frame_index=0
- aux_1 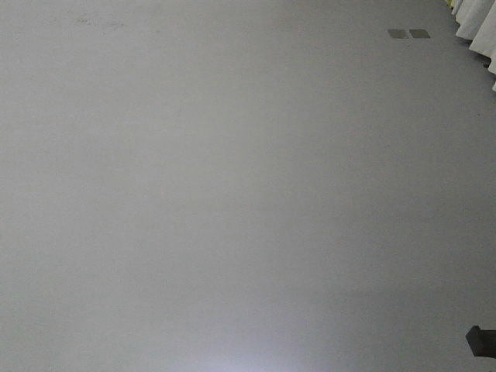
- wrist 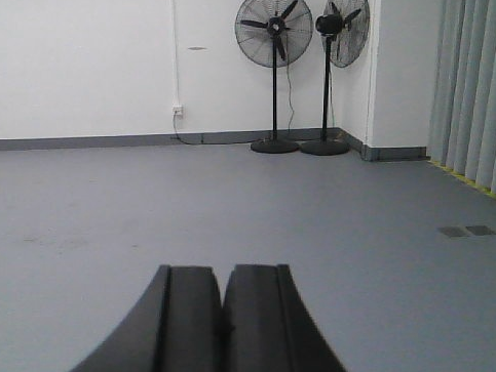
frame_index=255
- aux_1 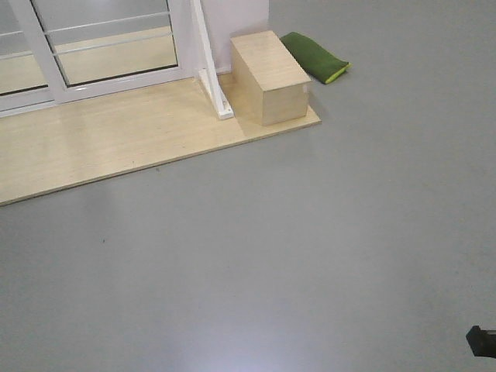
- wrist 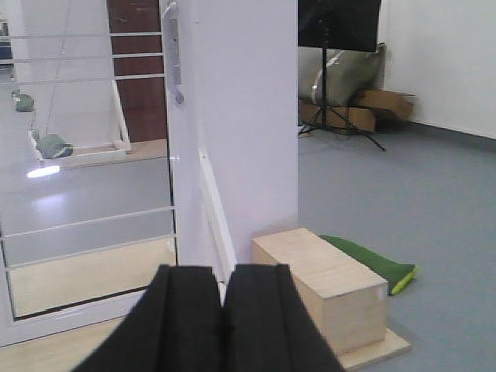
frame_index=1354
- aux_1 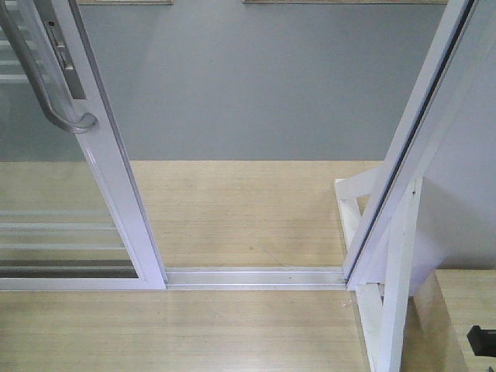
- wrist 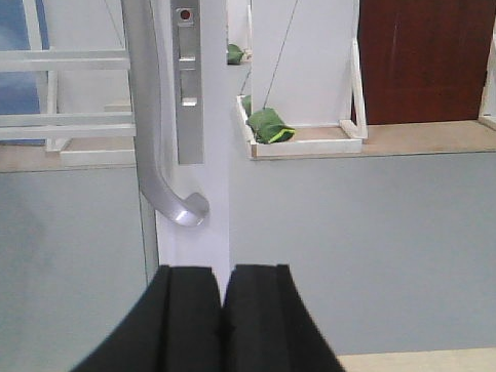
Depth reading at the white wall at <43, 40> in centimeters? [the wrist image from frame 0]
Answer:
396cm
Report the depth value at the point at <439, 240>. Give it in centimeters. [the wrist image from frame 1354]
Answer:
201cm
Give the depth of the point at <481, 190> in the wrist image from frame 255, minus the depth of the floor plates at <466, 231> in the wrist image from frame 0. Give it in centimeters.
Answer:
58cm
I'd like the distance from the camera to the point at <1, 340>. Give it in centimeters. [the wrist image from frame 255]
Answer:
155cm
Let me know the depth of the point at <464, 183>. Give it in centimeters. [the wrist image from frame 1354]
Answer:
252cm
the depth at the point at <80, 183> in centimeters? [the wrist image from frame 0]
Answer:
330cm
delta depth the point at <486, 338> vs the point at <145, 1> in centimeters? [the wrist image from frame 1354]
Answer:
110cm
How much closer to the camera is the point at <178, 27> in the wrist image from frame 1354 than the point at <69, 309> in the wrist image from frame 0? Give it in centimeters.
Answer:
140cm
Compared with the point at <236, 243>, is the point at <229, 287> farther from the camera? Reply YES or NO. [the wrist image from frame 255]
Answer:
NO
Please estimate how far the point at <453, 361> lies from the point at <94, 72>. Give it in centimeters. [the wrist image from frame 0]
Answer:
344cm
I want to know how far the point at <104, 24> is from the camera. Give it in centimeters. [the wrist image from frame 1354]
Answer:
48cm
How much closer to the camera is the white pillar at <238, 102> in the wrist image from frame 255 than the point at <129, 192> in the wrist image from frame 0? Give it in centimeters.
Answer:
131cm
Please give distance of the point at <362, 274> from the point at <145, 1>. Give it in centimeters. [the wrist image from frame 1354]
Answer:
154cm
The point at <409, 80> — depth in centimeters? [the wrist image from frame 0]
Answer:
353cm
